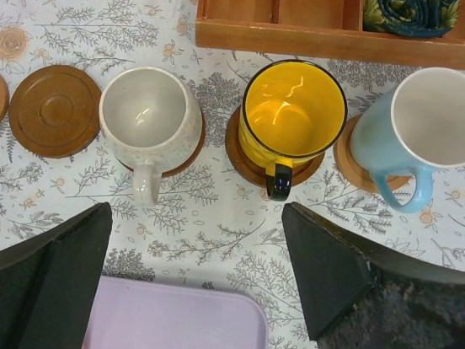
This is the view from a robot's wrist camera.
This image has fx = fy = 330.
<question>In this image, how far are the gripper's fingertips from the brown coaster seen at [353, 172] (cm)? Answer in JSON.</question>
<answer>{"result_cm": 26.5}</answer>
<question>The orange-brown compartmented wooden box seen at [293, 9] sits on which side of the fingers, left or right? Answer in JSON.</question>
<answer>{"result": "right"}</answer>
<question>The yellow cup seen at [293, 117] — left of the gripper or not? Answer in JSON.</question>
<answer>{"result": false}</answer>
